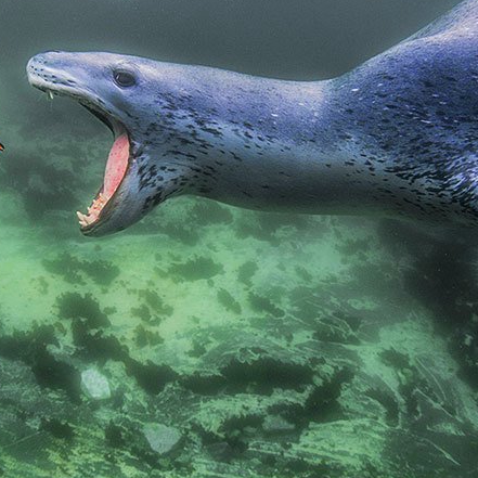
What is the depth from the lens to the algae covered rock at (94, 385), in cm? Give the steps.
Edge pixels: (96, 368), (96, 399)
Actual size across the view ≈ 25.1 cm
Size in pixels = 399 − 368 = 31 px
Focal length ≈ 530 px
Depth = focal length × actual size ÷ size in pixels = 530 × 25.1 ÷ 31 = 429.1 cm
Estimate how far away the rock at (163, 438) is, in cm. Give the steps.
Edge pixels: (143, 435), (181, 435)
Actual size across the view ≈ 26.4 cm
Size in pixels = 181 − 143 = 38 px
Depth = focal length × actual size ÷ size in pixels = 530 × 26.4 ÷ 38 = 368.2 cm
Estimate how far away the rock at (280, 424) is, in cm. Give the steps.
Edge pixels: (262, 426), (295, 426)
Actual size across the view ≈ 24.1 cm
Size in pixels = 295 − 262 = 33 px
Depth = focal length × actual size ÷ size in pixels = 530 × 24.1 ÷ 33 = 387.1 cm
